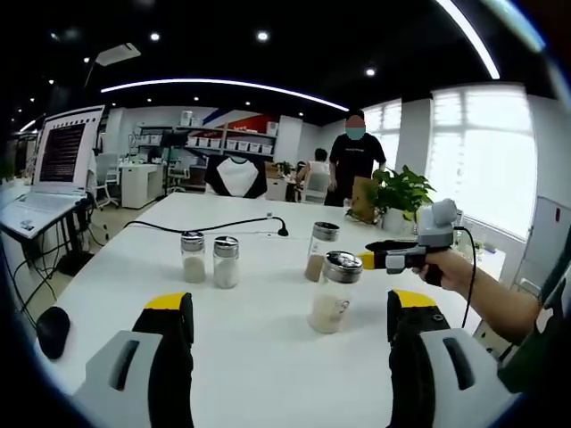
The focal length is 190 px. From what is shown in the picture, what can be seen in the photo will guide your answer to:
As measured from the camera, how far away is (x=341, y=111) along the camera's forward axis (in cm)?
429.6

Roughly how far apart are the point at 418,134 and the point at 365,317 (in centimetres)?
297.0

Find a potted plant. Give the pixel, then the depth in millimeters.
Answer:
(400,192), 825 millimeters

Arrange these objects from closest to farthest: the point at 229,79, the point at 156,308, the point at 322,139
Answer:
1. the point at 156,308
2. the point at 229,79
3. the point at 322,139

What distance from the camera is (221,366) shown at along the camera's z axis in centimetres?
15.3

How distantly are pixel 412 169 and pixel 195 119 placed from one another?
5223 mm

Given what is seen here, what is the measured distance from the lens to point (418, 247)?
23.8 centimetres

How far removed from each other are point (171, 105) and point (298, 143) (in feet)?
13.39

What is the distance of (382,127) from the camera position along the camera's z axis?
10.084ft

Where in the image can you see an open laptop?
[58, 169]

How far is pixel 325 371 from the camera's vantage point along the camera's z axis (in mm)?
168

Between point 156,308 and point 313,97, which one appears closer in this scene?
point 156,308

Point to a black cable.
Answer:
[223, 225]

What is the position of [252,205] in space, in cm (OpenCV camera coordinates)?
(-21.0, -3.5, 98.8)

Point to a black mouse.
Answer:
[52,330]

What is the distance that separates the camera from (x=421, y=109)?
6.768ft

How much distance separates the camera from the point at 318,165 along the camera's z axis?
293.2 cm

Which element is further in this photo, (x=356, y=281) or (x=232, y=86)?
(x=232, y=86)

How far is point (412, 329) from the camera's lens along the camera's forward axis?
0.201 feet

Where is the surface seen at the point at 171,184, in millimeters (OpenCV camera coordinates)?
(-3041, -703, 3993)

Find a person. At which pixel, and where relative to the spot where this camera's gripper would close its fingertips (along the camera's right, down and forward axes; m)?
(355, 159), offset (0.599, -0.547, 1.522)

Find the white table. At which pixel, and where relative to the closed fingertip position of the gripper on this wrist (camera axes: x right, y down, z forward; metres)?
[268, 357], offset (-0.028, 0.134, 0.059)

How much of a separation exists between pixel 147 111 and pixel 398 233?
6.52 meters
